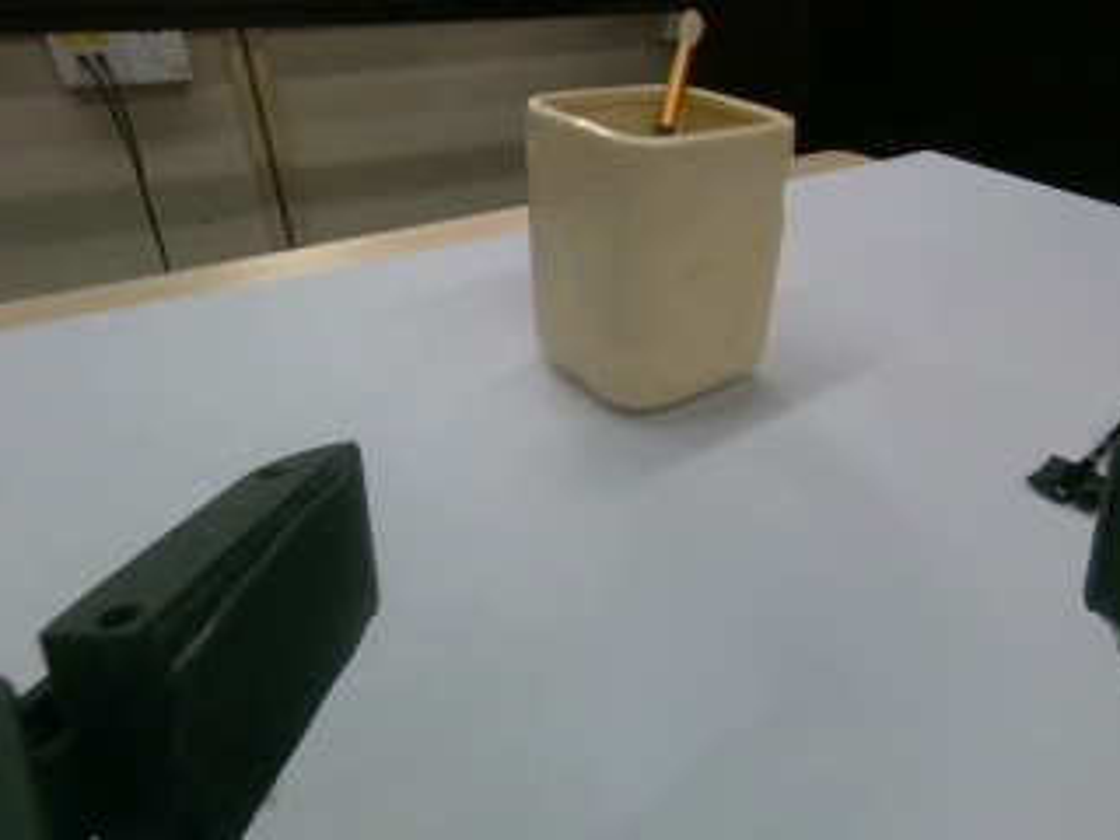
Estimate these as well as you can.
To get to the gold-handled makeup brush at (677, 75), does the cup at (656, 208) need to travel up or down in the frame?
[1] down
[2] up
=> [2] up
is a 1.6 inches opening between the fingers too small for the cup at (656, 208)?
[1] Yes
[2] No
=> [1] Yes
